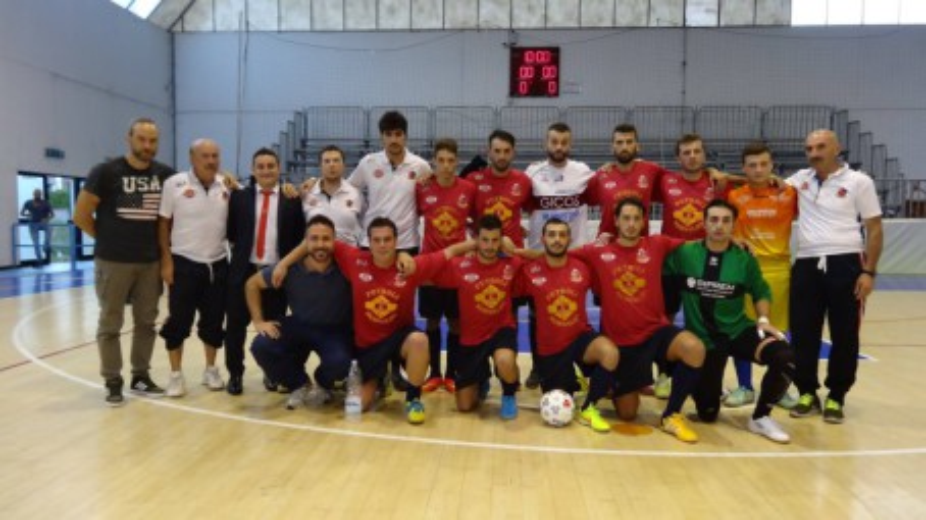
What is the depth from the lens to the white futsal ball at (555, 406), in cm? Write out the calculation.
Edge pixels: (557, 389), (557, 427)
Physical size across the line of sight ≈ 24.4 cm
Size in the image = 427 - 389 = 38 px
Focal length ≈ 700 px
Distance from the camera = focal length × physical size / size in the image = 700 × 24.4 / 38 = 449.5 cm
